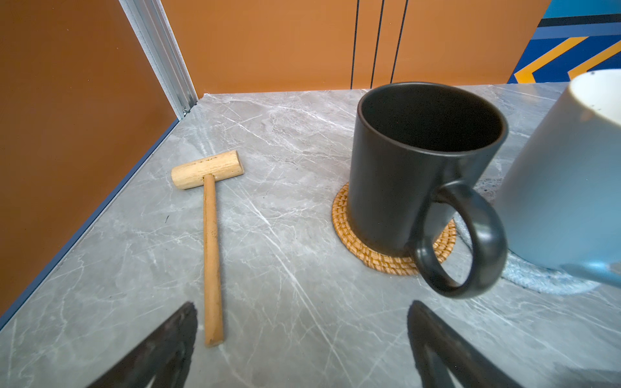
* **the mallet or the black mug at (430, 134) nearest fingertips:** the black mug
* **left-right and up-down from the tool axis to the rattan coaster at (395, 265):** right 0.074 metres, down 0.039 metres
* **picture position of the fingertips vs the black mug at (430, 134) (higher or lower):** lower
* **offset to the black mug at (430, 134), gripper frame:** right 0.103 metres, up 0.048 metres, forward 0.110 metres
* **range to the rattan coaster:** 0.171 metres
